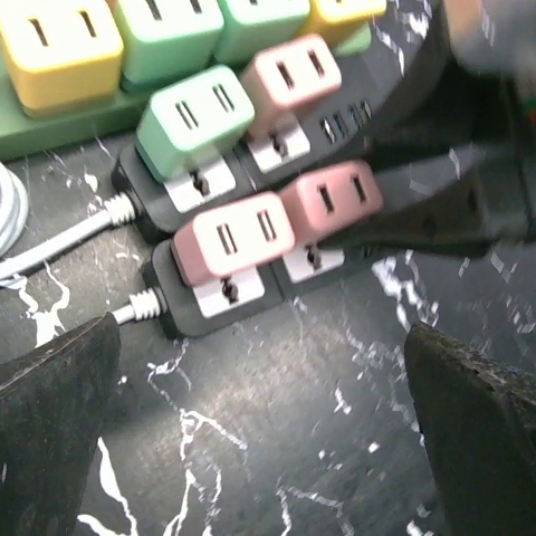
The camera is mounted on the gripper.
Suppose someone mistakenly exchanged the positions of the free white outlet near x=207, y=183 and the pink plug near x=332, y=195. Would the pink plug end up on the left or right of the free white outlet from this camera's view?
left
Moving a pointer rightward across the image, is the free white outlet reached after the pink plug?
no
